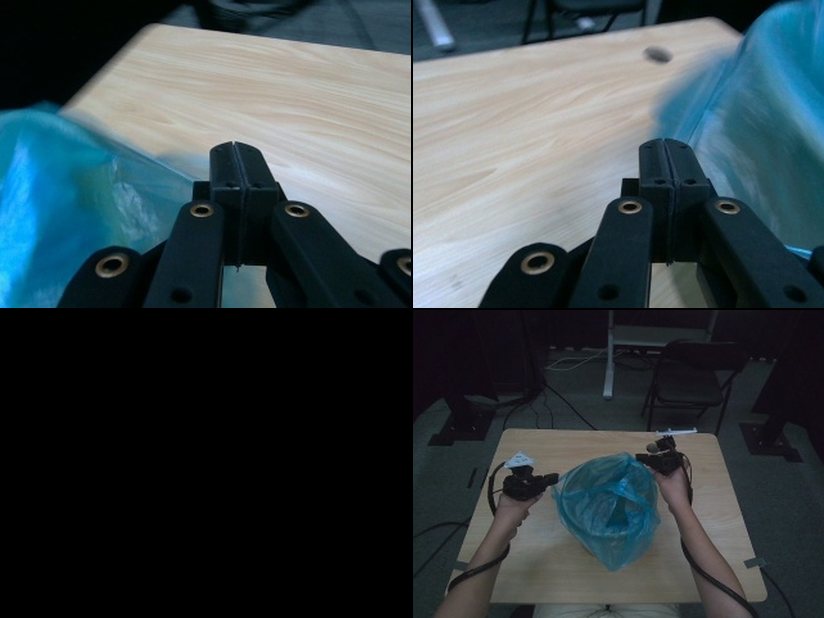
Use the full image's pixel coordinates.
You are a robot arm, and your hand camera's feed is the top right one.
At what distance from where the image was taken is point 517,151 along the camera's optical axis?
0.996 ft

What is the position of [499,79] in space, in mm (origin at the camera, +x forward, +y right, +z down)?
(372, -153, -98)

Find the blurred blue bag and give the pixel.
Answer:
(814, 129)

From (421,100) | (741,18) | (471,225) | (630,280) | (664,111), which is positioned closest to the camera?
(630,280)

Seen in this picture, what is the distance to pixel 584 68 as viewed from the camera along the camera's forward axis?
0.42 meters

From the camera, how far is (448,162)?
281mm

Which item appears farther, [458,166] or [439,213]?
[458,166]

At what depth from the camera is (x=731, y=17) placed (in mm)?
1231

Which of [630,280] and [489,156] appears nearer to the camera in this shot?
[630,280]

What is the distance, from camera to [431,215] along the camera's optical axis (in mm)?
246

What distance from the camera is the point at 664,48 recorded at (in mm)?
505

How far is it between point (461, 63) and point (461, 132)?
0.12 m

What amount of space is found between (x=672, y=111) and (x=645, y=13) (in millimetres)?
905

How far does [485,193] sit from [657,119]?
225 mm

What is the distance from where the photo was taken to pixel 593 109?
36.6cm

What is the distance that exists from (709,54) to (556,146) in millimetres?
364

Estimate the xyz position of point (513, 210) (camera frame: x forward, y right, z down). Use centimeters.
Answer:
(26.2, -9.5, 5.1)

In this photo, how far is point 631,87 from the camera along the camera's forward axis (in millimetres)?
412
